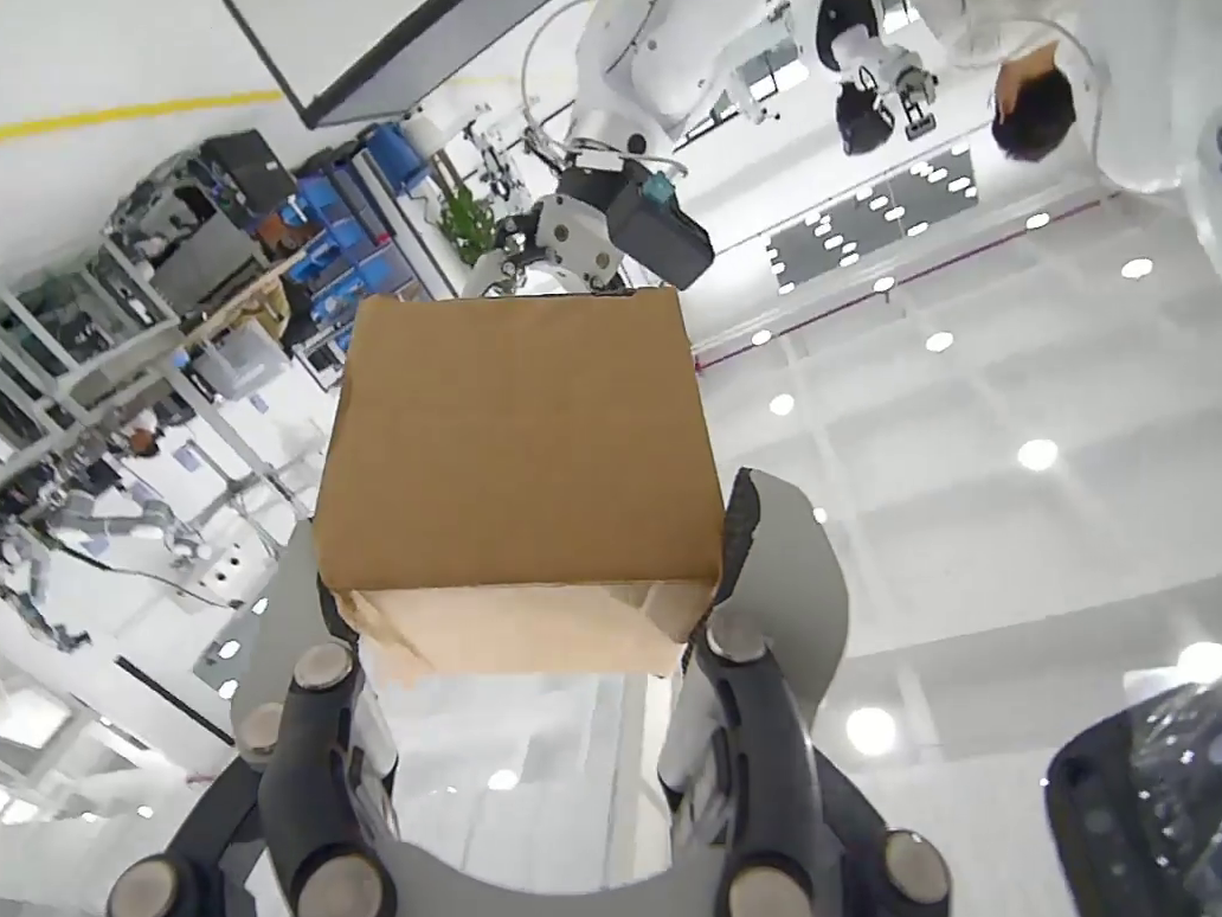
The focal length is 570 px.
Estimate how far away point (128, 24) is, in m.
1.805
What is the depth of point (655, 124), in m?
0.404
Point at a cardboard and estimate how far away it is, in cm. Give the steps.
Location: (520, 506)
Edges: (322, 483), (716, 481)
Size in pixels = sqrt((716 - 322)^2 + (483 - 481)^2) = 394 px
Actual size ≈ 7.2 cm
Distance = focal length * actual size / size in pixels = 570 * 7.2 / 394 = 10.4 cm
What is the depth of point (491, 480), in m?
0.105
